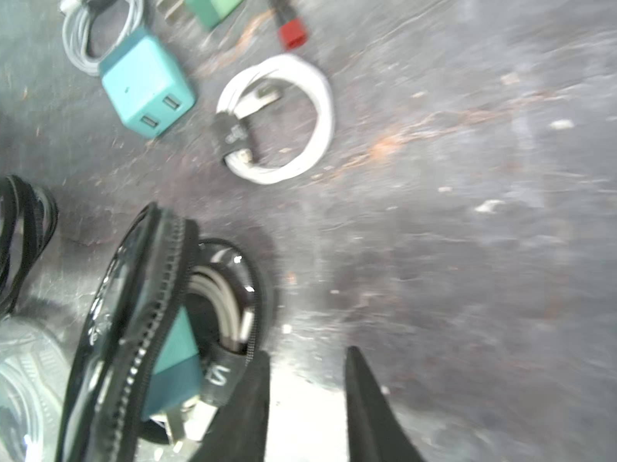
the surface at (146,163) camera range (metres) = 0.17
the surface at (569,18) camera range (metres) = 0.12
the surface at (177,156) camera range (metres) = 0.17
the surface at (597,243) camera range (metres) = 0.11
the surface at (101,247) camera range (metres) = 0.17
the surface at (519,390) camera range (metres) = 0.11
